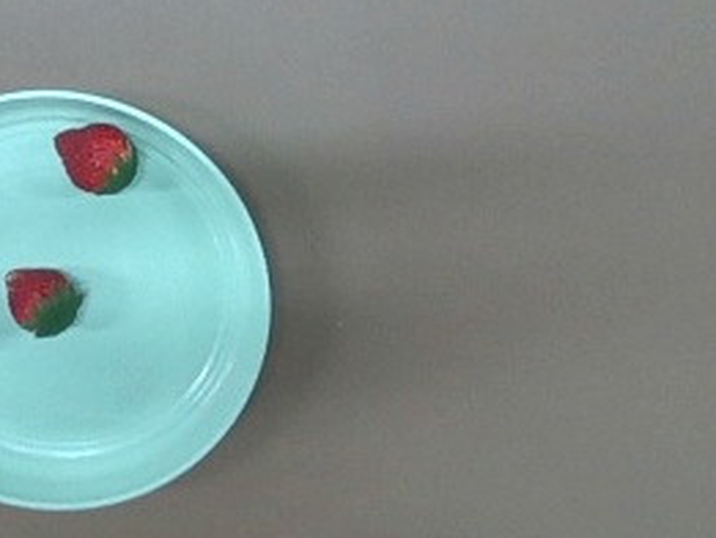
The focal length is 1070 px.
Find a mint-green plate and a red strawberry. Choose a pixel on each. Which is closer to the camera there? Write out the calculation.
Mint-green plate: pixel (86, 418), depth ~ 51.3 cm
Red strawberry: pixel (97, 152), depth ~ 45.9 cm
Depths: 45.9 < 51.3
Closer to the camera: red strawberry
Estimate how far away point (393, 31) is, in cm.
48.2
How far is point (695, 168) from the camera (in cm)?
49.1
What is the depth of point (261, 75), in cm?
48.7
